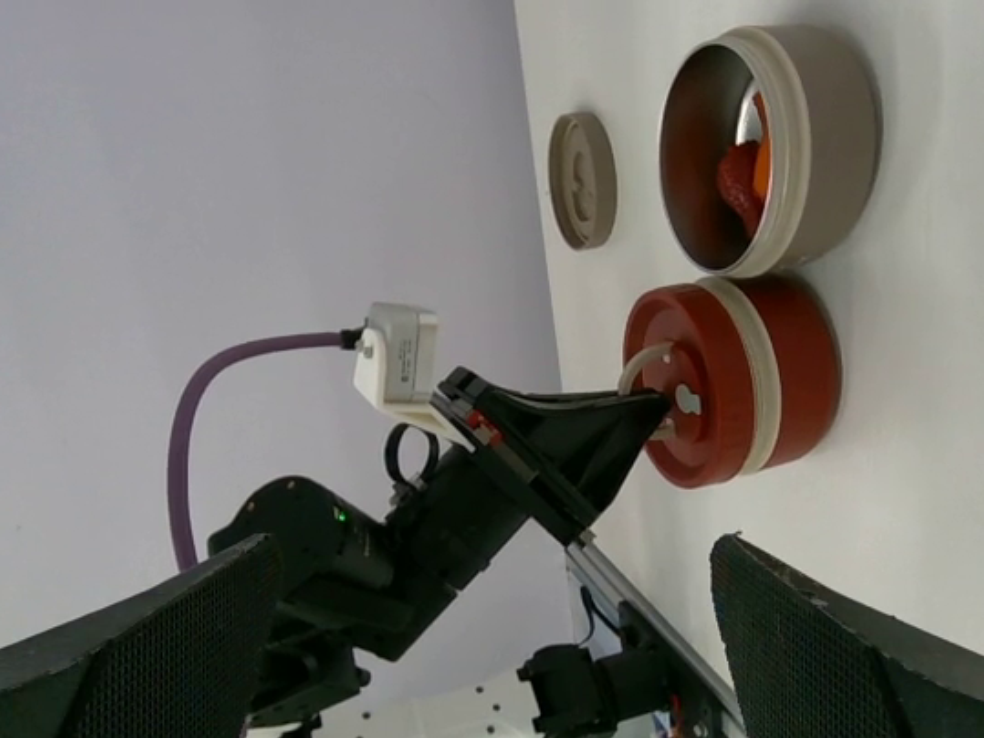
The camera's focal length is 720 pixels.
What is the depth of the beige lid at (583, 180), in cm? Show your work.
Physical size ≈ 11.7 cm
Opposite edges: (583, 114), (583, 249)
Apparent size = 249 − 114 = 135 px
Distance from the camera = focal length × physical size / apparent size = 720 × 11.7 / 135 = 62.4 cm
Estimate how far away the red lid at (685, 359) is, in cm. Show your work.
Physical size ≈ 10.8 cm
Opposite edges: (668, 288), (716, 481)
Apparent size = √((716 − 668)² + (481 − 288)²) = 199 px
Distance from the camera = focal length × physical size / apparent size = 720 × 10.8 / 199 = 39.1 cm
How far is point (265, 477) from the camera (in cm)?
84.1
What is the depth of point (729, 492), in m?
0.514
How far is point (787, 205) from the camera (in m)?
0.313
